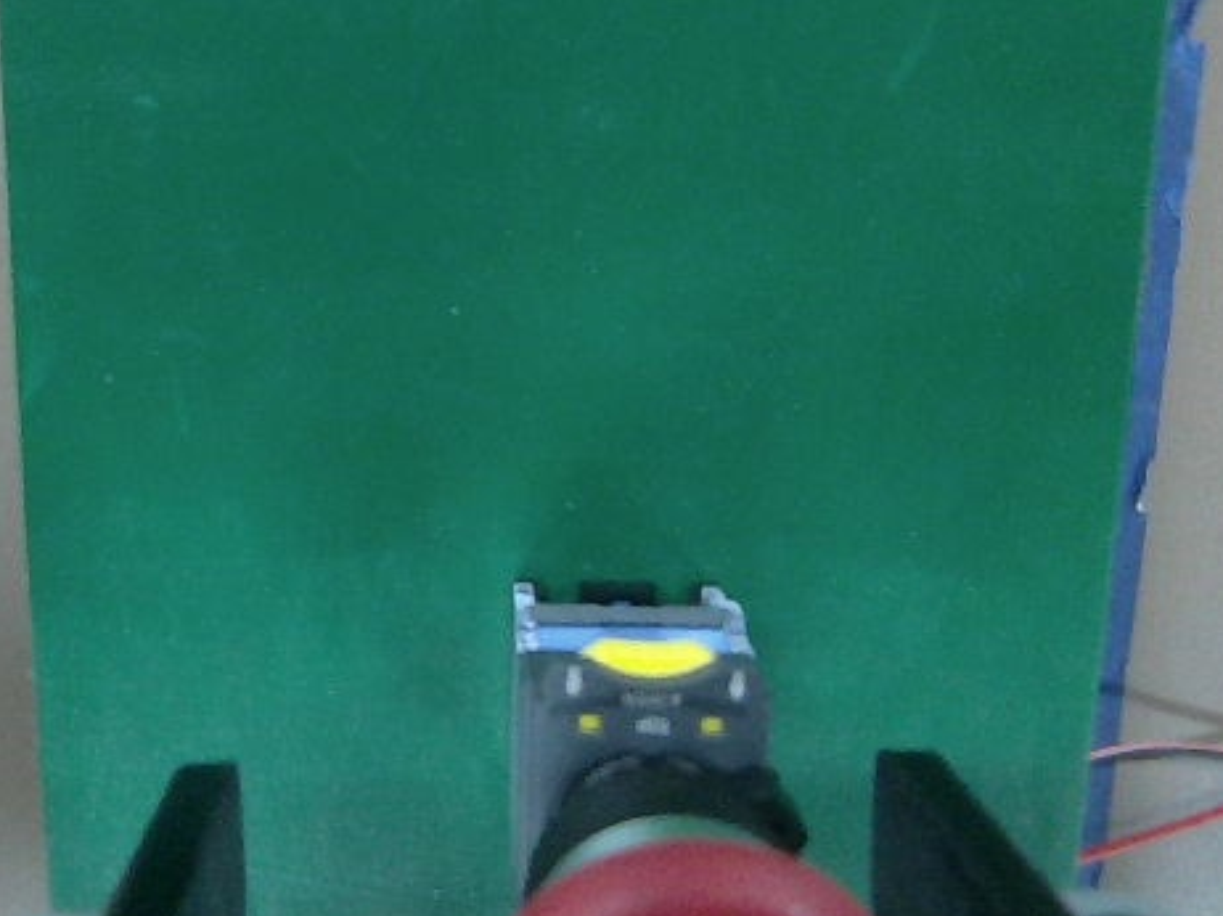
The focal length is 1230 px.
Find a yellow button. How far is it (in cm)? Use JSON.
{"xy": [647, 660], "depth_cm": 15.8}
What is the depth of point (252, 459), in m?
0.167
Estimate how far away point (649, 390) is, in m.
0.166
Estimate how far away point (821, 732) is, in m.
0.176
